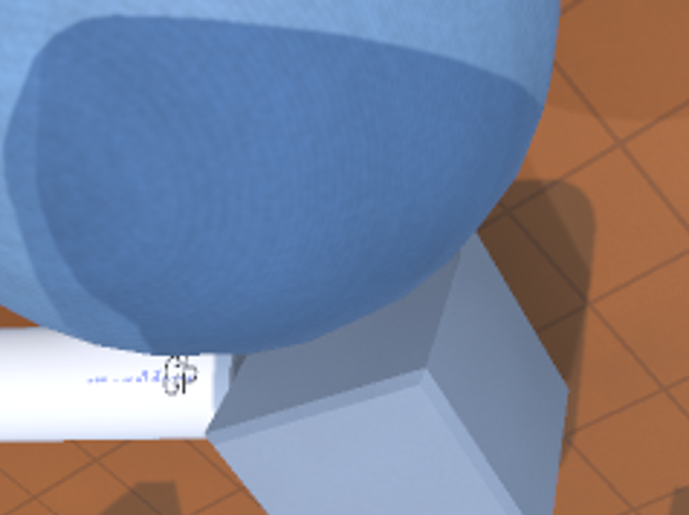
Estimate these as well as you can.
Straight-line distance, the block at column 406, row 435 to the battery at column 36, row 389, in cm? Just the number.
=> 6.8
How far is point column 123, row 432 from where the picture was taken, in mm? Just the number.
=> 164
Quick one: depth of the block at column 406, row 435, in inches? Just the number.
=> 4.9
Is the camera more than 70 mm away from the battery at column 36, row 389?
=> yes
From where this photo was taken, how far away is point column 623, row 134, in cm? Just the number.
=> 13.0
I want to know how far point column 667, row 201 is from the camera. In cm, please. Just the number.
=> 13.4
